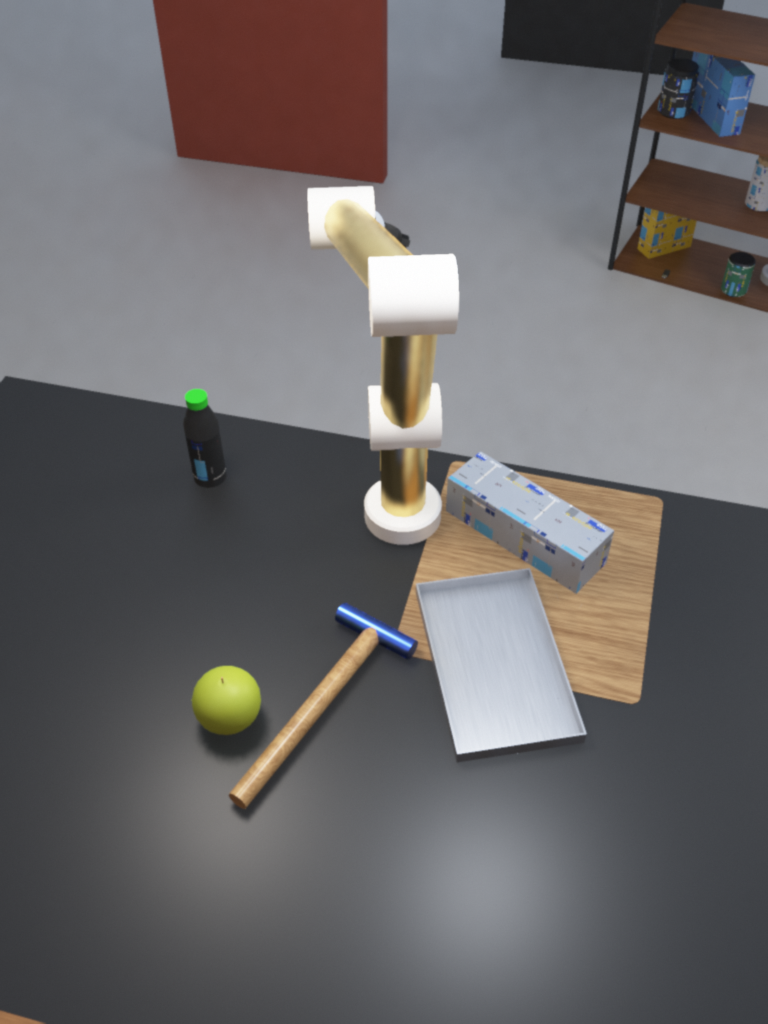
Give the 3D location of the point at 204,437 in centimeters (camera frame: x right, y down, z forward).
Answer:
(-25.1, -10.4, 147.0)

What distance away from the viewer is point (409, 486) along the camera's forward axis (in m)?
1.409

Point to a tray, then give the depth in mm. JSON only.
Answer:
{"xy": [497, 666], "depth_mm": 1322}

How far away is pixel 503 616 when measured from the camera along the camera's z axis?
1375mm

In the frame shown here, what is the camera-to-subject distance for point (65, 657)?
133.9 centimetres

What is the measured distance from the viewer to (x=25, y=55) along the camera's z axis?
4.173 metres

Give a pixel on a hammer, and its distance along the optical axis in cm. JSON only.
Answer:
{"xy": [323, 696], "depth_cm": 126.8}

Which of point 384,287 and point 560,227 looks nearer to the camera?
point 384,287

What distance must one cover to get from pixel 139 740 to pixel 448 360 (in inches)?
71.46

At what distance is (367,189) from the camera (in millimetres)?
1442

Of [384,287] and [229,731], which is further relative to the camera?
[229,731]

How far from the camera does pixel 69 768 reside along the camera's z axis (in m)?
1.232

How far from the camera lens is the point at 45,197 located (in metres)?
3.449

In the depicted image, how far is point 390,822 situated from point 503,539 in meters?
0.437

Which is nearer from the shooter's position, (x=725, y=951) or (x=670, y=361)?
(x=725, y=951)

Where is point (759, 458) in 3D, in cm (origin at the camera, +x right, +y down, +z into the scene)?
(93.0, -13.3, 260.7)

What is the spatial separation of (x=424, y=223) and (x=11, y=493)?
83.31 inches

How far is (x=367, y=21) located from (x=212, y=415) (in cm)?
212.4

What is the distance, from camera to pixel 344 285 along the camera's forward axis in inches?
122.43
